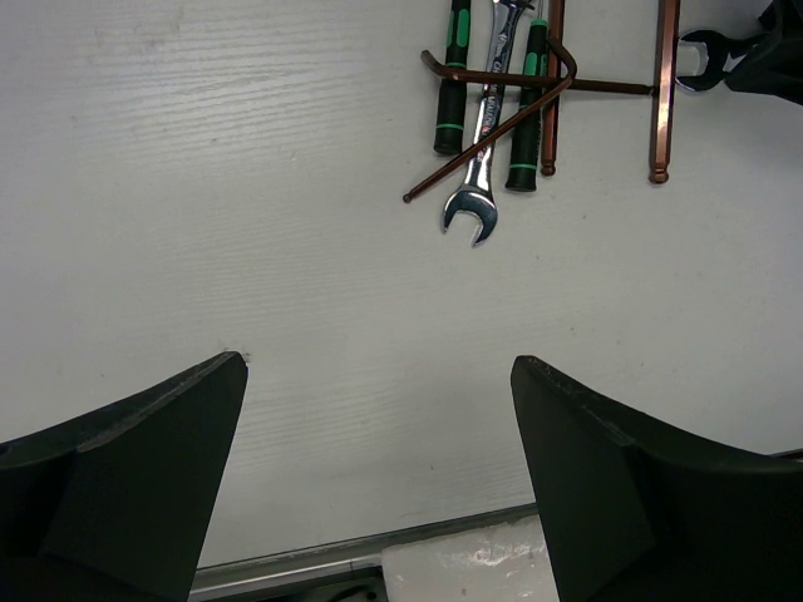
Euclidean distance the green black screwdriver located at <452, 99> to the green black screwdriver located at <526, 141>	0.05 m
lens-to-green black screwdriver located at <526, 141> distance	0.29 m
